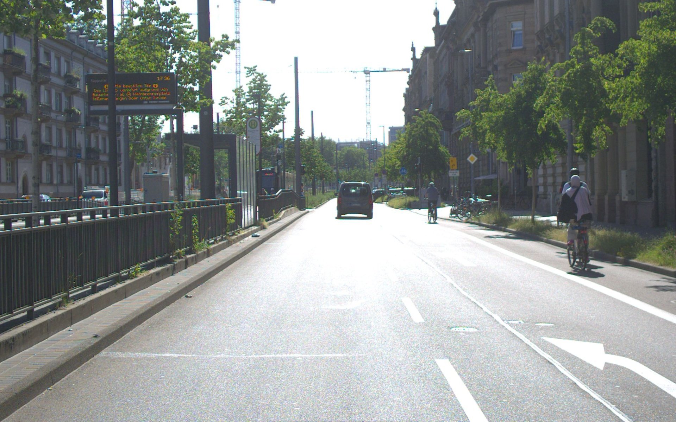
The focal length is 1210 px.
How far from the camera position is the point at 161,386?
9251 millimetres

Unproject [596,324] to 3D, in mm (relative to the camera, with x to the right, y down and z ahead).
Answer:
(2975, 1340, 13756)

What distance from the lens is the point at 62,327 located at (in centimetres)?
1114

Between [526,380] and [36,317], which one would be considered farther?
[36,317]

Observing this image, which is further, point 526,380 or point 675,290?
point 675,290

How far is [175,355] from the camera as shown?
1106 cm

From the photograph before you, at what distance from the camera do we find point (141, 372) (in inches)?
392

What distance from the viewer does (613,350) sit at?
11610 millimetres

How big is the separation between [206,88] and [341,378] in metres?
16.3

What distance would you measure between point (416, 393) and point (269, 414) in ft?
4.58

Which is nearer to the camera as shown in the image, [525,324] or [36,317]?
[36,317]

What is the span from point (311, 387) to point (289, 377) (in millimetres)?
580

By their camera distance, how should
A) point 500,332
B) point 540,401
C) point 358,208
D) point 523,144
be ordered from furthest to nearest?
point 358,208
point 523,144
point 500,332
point 540,401

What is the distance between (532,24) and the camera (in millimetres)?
77119

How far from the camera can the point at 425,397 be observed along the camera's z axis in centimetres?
892

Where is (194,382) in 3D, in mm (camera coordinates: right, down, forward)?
(-1101, 1365, 9419)

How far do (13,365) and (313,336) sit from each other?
3.80 meters

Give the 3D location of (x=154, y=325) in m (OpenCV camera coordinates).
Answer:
(-1.98, 1.29, 13.20)

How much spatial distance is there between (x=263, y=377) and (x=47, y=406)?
208 cm

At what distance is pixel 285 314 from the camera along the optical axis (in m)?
14.4

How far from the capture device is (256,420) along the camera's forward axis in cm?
786

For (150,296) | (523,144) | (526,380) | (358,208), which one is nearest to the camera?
(526,380)

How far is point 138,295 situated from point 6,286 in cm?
529
